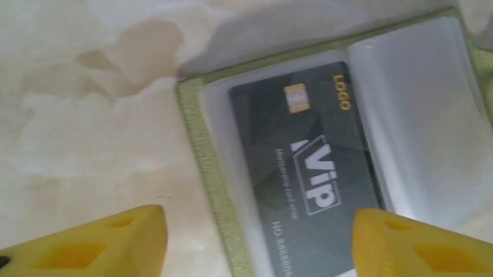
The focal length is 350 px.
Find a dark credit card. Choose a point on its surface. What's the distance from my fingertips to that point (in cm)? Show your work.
Where the fingertips would meet: at (259, 224), depth ≈ 9.4 cm
Dark credit card: at (296, 119), depth ≈ 14.1 cm
Forward = object depth - fingertip depth = 14.1 - 9.4 = 4.7 cm
Right of the fingertips ≈ 1.5 cm
Down from the fingertips ≈ -2.6 cm
Distance = sqrt(forward^2 + right^2 + down^2) = sqrt(4.7^2 + 1.5^2 + (-2.6)^2) = 5.6 cm
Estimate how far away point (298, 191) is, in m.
0.14
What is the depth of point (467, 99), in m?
0.18
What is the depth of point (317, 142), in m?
0.14
